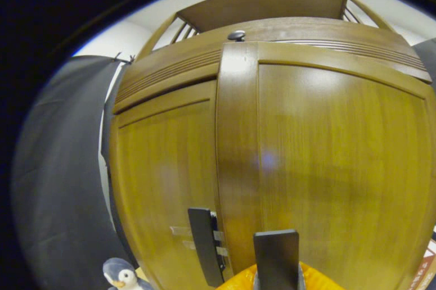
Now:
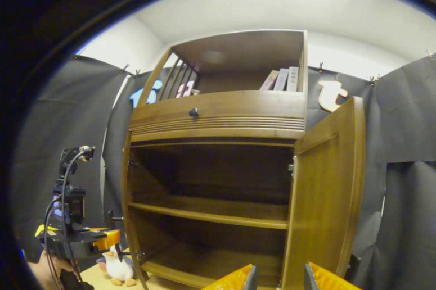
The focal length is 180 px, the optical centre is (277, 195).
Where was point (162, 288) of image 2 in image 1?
out of view
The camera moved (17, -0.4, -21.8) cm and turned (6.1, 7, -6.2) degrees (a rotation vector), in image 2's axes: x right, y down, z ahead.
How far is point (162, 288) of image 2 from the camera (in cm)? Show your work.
Match in image 1: out of view, so can't triangulate
Estimated depth ≈ 54.0 cm
